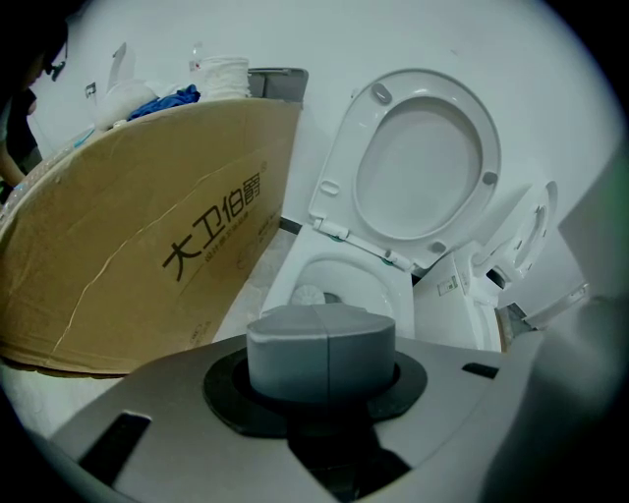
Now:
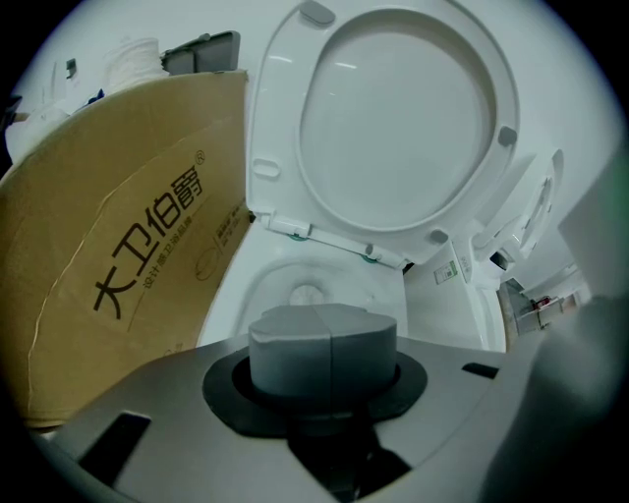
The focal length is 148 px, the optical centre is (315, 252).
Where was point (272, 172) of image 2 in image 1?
[334, 191]
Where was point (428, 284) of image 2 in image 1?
[432, 295]
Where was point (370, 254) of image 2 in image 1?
[388, 257]
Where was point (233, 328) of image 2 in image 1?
[290, 295]
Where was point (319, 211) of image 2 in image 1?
[358, 221]
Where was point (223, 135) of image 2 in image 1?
[280, 152]
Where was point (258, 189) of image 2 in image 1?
[319, 200]
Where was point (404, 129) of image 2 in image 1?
[419, 174]
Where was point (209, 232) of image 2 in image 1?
[254, 228]
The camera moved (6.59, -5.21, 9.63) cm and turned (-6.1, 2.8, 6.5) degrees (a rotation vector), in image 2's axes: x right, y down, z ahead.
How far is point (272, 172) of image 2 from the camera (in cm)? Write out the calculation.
Same point in image 1: (334, 191)
Lens distortion: too large to triangulate
Depth ≈ 18.5 cm
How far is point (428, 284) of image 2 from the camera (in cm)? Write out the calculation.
Same point in image 1: (432, 295)
Lens distortion: too large to triangulate
Depth ≈ 54.0 cm
